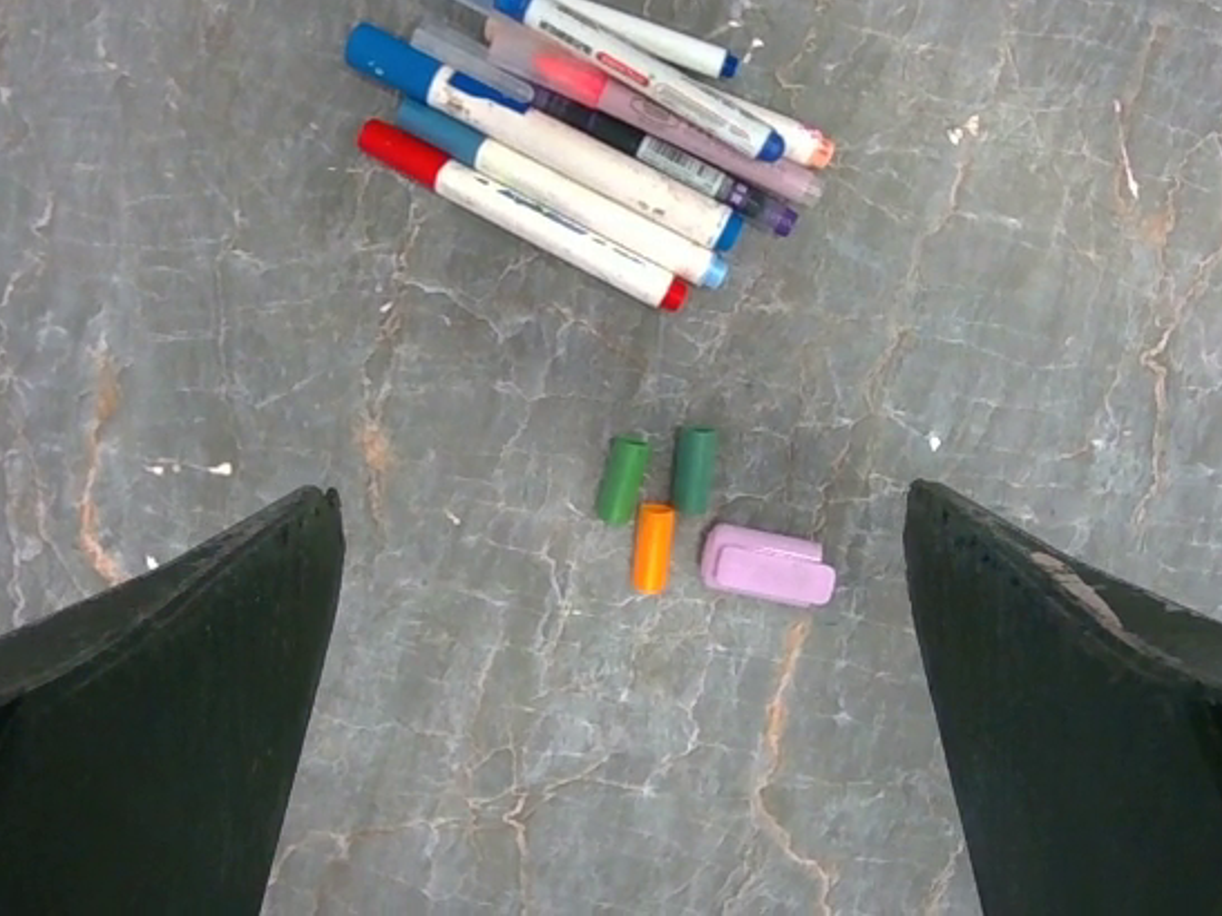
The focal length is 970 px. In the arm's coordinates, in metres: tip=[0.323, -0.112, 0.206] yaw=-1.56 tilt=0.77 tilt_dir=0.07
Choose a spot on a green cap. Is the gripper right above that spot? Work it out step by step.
Green cap: at (626, 463)
Spot straight below the gripper: (656, 371)
Offset right in the picture ≈ -0.010 m
Offset up in the picture ≈ -0.032 m
Picture right, in the arm's axes = (cos(yaw), sin(yaw)) = (cos(-1.56), sin(-1.56)) = (0.011, -1.000)
Picture up, in the arm's axes = (-sin(yaw), cos(yaw)) = (1.000, 0.011)
Move = offset right × picture right + offset up × picture up = -0.010 × (0.011, -1.000) + (-0.032) × (1.000, 0.011) = (-0.032, 0.010) m
Goal = tip + move = (0.323, -0.112) + (-0.032, 0.010) = (0.291, -0.102) m
Distance to move = √((-0.032)² + 0.010²) = 0.034 m
Lined up (within 0.02 m)? 0.034 ≥ 0.02, so no
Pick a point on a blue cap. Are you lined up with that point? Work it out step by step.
Blue cap: at (430, 123)
Spot straight below the gripper: (656, 371)
Offset right in the picture ≈ -0.075 m
Offset up in the picture ≈ 0.085 m
Picture right, in the arm's axes = (cos(yaw), sin(yaw)) = (cos(-1.56), sin(-1.56)) = (0.011, -1.000)
Picture up, in the arm's axes = (-sin(yaw), cos(yaw)) = (1.000, 0.011)
Move = offset right × picture right + offset up × picture up = -0.075 × (0.011, -1.000) + 0.085 × (1.000, 0.011) = (0.084, 0.076) m
Goal = tip + move = (0.323, -0.112) + (0.084, 0.076) = (0.407, -0.036) m
Distance to move = √(0.084² + 0.076²) = 0.113 m
Lined up (within 0.02 m)? 0.113 ≥ 0.02, so no
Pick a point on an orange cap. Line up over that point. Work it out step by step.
Orange cap: at (653, 514)
Spot straight below the gripper: (656, 371)
Offset right in the picture ≈ -0.002 m
Offset up in the picture ≈ -0.050 m
Picture right, in the arm's axes = (cos(yaw), sin(yaw)) = (cos(-1.56), sin(-1.56)) = (0.011, -1.000)
Picture up, in the arm's axes = (-sin(yaw), cos(yaw)) = (1.000, 0.011)
Move = offset right × picture right + offset up × picture up = -0.002 × (0.011, -1.000) + (-0.050) × (1.000, 0.011) = (-0.050, 0.001) m
Goal = tip + move = (0.323, -0.112) + (-0.050, 0.001) = (0.273, -0.111) m
Distance to move = √((-0.050)² + 0.001²) = 0.050 m
Lined up before the move (within 0.02 m)? 0.050 ≥ 0.02, so no
